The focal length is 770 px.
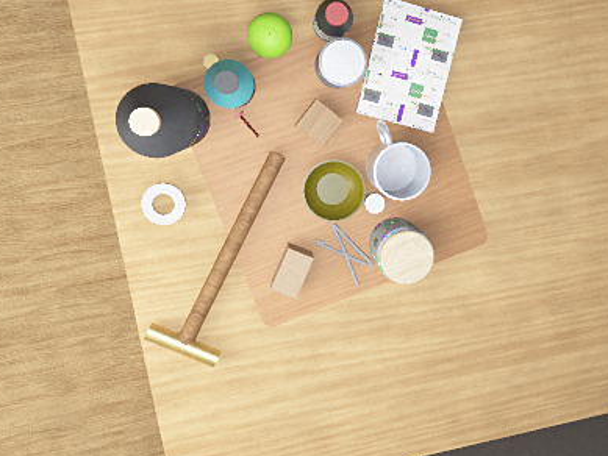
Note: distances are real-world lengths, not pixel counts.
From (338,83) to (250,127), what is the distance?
0.18m

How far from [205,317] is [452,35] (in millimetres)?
566

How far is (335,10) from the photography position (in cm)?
102.8

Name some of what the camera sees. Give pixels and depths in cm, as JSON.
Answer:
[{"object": "book", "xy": [408, 64], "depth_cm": 114.9}, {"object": "box", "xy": [291, 270], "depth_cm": 115.9}, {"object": "hammer", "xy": [218, 274], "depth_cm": 118.6}]

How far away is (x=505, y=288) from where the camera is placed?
1233 mm

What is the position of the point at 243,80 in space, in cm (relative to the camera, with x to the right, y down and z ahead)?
(-7.8, -19.5, 103.9)

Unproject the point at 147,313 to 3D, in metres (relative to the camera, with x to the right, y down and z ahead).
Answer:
(-0.229, 0.127, 1.219)

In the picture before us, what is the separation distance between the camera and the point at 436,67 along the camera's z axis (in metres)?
1.15

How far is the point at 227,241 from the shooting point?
46.63 inches

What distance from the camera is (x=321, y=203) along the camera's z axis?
119.4 cm

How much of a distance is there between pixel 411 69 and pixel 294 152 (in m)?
0.22

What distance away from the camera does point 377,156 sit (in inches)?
42.96

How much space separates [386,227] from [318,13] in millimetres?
321

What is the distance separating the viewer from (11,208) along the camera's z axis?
185.8 cm

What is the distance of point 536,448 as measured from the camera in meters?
1.21
